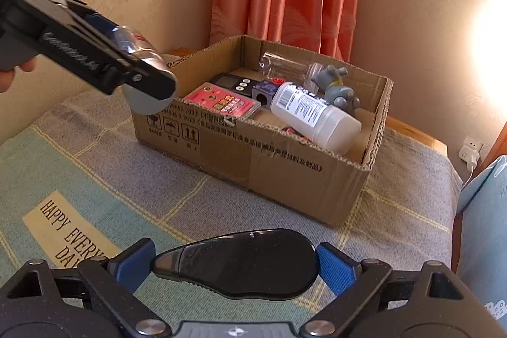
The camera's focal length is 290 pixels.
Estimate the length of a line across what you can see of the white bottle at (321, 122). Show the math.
Real size ≈ 9.7 cm
Edge pixels: (274, 95), (354, 141)
Apparent size = √((354 - 274)² + (141 - 95)²) = 92 px
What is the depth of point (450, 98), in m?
0.82
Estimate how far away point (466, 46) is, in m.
0.68
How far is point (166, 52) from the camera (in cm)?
56.3
